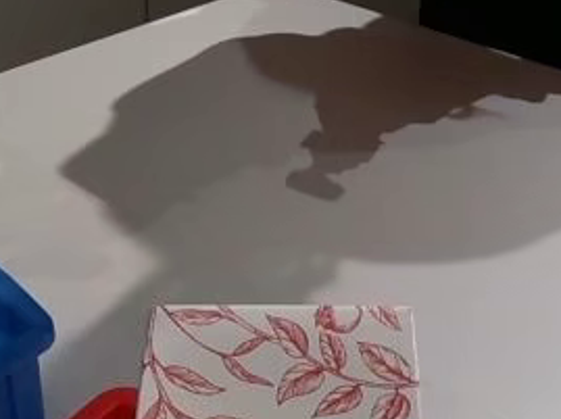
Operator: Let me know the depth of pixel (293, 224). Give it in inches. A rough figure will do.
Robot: Its depth is about 23 in.
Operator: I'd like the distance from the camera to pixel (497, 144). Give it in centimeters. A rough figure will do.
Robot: That's 70 cm.
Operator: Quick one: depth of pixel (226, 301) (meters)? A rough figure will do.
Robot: 0.52 m, roughly.
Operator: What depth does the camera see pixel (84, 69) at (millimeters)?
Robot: 768 mm from the camera.
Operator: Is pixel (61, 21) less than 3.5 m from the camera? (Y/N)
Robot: Y.
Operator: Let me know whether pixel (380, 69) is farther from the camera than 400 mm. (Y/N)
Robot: Y.
